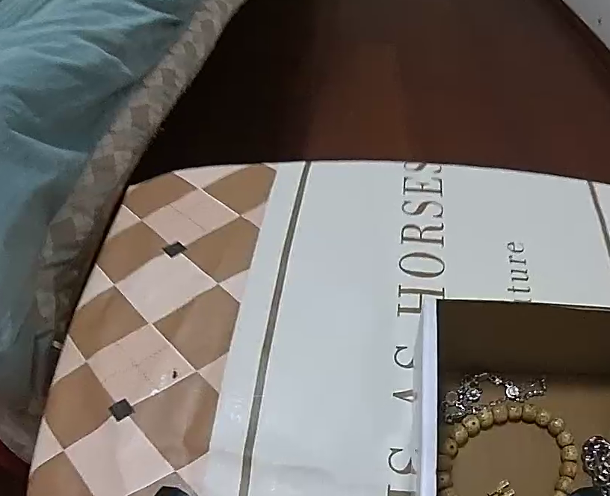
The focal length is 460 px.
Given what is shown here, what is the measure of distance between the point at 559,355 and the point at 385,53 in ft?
4.551

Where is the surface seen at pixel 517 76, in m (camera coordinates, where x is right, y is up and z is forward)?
(0.630, 0.575, 1.274)

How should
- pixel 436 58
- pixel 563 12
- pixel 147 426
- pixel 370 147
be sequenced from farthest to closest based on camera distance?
pixel 563 12, pixel 436 58, pixel 370 147, pixel 147 426

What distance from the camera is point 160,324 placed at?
0.286 metres

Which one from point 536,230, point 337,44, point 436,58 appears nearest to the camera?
point 536,230

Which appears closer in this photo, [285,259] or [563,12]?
[285,259]

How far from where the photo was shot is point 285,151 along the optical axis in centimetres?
111.1

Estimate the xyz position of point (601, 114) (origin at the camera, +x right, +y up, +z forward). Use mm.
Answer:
(853, 458, 1144)

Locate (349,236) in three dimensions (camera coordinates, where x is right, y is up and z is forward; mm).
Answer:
(30, 8, 310)

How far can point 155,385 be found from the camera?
0.258 m

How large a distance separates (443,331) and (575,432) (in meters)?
0.099

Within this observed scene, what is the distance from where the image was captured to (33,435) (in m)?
0.334

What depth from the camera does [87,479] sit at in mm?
226

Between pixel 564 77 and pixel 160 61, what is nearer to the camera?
pixel 160 61

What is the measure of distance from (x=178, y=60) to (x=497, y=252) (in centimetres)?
50.0

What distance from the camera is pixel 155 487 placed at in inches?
8.59

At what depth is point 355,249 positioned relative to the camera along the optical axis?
0.302m

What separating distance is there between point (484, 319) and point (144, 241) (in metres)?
0.250

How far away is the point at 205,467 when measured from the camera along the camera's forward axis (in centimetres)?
22.2

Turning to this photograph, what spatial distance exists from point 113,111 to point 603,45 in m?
1.606

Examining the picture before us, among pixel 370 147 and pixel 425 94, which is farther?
pixel 425 94

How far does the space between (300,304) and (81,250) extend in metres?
0.255

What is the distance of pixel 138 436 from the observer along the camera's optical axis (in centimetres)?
23.9
